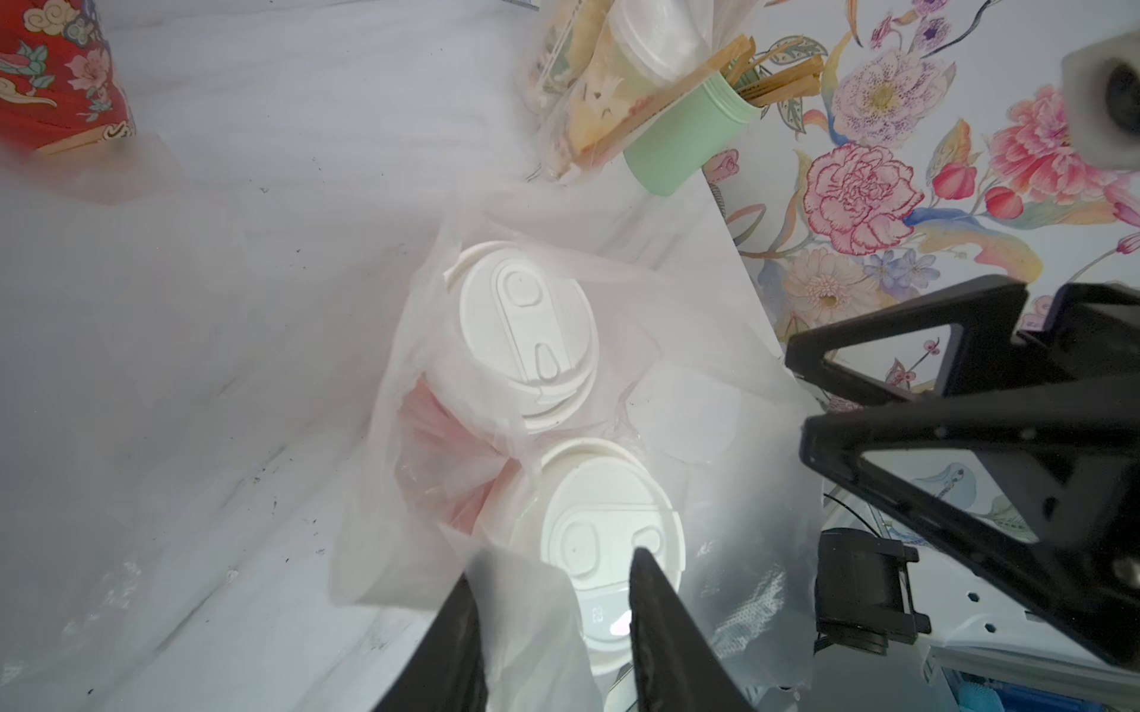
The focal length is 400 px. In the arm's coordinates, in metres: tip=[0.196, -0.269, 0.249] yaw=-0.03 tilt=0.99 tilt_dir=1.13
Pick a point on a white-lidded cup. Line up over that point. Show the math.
White-lidded cup: pixel (528, 327)
Going straight down, the gripper lands at: (391, 547)
Error right in the image ≈ 0.013 m
Error up in the image ≈ 0.086 m
Image right, in the arm's axes = (cos(yaw), sin(yaw)) = (cos(-0.03), sin(-0.03)) = (1.000, -0.030)
Image up, in the arm's axes = (-sin(yaw), cos(yaw)) = (0.030, 1.000)
Move = error right × image right + error up × image up = 0.013 × (1.000, -0.030) + 0.086 × (0.030, 1.000) = (0.016, 0.086) m
New position = tip + move = (0.196, -0.269) + (0.016, 0.086) = (0.212, -0.183) m
Distance to move = √(0.016² + 0.086²) = 0.087 m
Lined up before the move (within 0.02 m)? 0.087 ≥ 0.02, so no
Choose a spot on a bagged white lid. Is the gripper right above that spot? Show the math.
Bagged white lid: pixel (655, 31)
Going straight down, the gripper lands at: (391, 547)
Error right in the image ≈ 0.113 m
Error up in the image ≈ 0.359 m
Image right, in the arm's axes = (cos(yaw), sin(yaw)) = (cos(-0.03), sin(-0.03)) = (1.000, -0.030)
Image up, in the arm's axes = (-sin(yaw), cos(yaw)) = (0.030, 1.000)
Move = error right × image right + error up × image up = 0.113 × (1.000, -0.030) + 0.359 × (0.030, 1.000) = (0.124, 0.356) m
New position = tip + move = (0.196, -0.269) + (0.124, 0.356) = (0.320, 0.087) m
Distance to move = √(0.124² + 0.356²) = 0.377 m
Lined up (within 0.02 m)? 0.377 ≥ 0.02, so no
